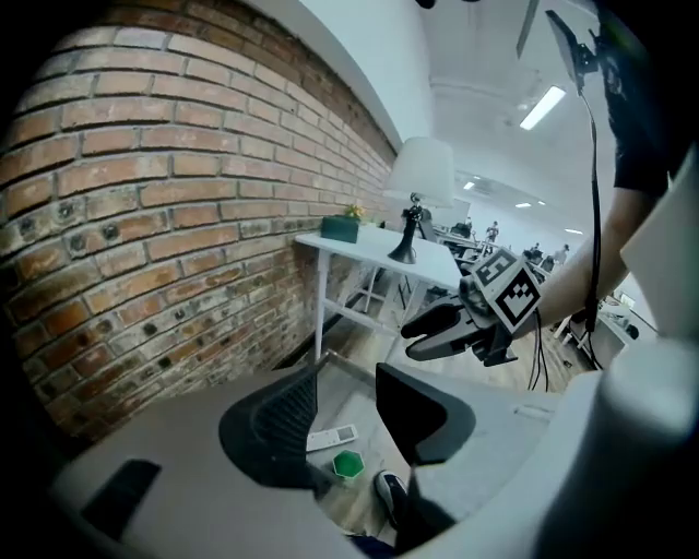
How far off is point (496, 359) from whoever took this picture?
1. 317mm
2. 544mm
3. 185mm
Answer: 3. 185mm
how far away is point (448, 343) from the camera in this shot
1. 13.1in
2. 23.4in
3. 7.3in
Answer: 3. 7.3in
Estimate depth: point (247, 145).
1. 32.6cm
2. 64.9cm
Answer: 1. 32.6cm
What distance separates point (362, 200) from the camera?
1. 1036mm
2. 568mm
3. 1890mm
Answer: 1. 1036mm
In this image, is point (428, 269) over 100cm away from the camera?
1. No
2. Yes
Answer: 1. No
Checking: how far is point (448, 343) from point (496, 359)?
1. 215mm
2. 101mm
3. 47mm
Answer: 2. 101mm
